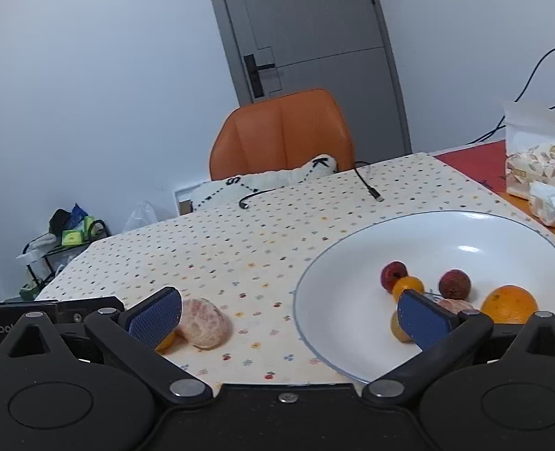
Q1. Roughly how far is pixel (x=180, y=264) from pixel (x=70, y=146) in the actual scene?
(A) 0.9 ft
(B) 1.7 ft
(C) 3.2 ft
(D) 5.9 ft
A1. (D)

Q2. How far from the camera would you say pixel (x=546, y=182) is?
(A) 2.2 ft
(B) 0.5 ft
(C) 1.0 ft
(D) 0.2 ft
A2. (C)

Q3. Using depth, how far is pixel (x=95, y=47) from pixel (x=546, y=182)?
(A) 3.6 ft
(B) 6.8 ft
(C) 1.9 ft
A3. (B)

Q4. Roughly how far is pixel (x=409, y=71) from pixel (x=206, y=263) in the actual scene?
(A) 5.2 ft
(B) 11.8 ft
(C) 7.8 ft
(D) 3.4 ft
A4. (A)

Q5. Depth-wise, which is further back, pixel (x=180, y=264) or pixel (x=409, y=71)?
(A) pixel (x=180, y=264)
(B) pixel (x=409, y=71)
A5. (B)

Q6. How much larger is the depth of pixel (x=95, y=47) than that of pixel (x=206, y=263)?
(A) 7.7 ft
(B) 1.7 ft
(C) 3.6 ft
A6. (C)

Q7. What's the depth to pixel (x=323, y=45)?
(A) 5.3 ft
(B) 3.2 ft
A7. (A)

